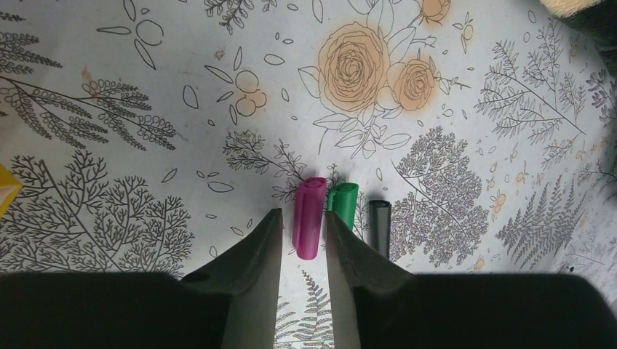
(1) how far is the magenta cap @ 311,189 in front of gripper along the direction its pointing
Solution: About 0.8 cm along the axis.
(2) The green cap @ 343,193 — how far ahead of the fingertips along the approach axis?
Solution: Something like 1.2 cm.
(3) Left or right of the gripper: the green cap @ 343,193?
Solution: Pretty sure it's right.
